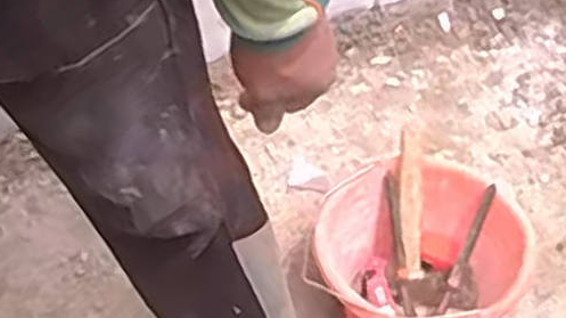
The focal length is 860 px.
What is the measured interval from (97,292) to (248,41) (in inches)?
23.73

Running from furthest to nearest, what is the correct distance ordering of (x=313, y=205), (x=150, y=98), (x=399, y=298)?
1. (x=313, y=205)
2. (x=399, y=298)
3. (x=150, y=98)

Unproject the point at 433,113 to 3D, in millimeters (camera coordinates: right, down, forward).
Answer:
(225, -68, 1284)

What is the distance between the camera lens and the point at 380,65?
134.8cm

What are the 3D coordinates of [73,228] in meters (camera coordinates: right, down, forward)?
(-0.277, 0.092, 1.136)

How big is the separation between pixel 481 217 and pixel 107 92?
58.8 cm

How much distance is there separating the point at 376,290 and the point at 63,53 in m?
0.603

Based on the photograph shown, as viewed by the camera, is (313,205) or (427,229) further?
(313,205)

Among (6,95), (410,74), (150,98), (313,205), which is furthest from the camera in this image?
(410,74)

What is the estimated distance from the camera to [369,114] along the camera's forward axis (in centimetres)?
128.9

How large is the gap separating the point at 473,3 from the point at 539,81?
0.176m

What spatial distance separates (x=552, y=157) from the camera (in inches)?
49.30

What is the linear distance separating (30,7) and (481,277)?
0.725 metres

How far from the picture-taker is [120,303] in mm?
1062

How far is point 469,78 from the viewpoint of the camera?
133.9cm

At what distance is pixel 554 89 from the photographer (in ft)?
4.354

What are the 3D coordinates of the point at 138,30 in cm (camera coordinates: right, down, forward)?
(-9.0, -8.0, 53.8)

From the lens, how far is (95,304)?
1.066m

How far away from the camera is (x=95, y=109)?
56.4cm

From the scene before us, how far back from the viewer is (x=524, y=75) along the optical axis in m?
1.340

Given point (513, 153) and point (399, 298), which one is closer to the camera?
point (399, 298)

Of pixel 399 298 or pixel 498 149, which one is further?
pixel 498 149

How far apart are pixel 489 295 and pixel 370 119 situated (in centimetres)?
34.7
